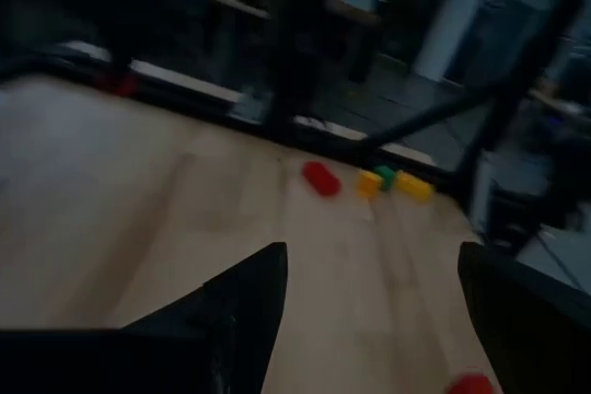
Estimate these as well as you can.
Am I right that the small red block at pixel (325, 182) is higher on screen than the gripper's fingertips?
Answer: Yes.
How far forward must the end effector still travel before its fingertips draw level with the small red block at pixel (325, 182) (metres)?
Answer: 0.410 metres.
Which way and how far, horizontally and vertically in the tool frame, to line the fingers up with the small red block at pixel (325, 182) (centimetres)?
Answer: Left by 4.2 centimetres / down by 10.0 centimetres.
